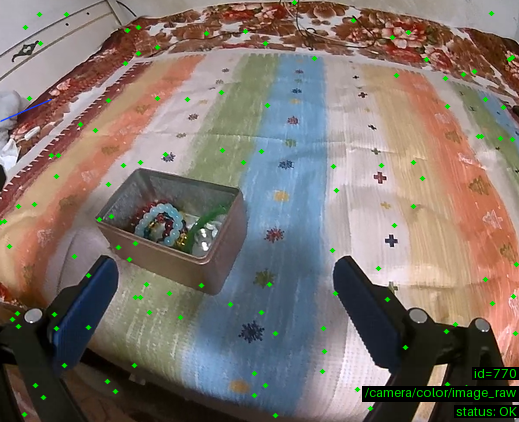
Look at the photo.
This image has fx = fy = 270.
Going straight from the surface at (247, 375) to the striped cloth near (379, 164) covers 33.4 centimetres.
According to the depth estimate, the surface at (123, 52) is 80.2 centimetres from the camera.
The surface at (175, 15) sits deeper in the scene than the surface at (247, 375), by 73.3 centimetres.
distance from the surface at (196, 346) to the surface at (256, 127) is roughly 35.8 centimetres
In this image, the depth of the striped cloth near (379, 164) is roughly 37.8 centimetres.
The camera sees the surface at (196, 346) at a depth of 23.0 centimetres.
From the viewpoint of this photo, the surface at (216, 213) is 31.3 centimetres away.
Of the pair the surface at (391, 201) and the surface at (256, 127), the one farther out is the surface at (256, 127).
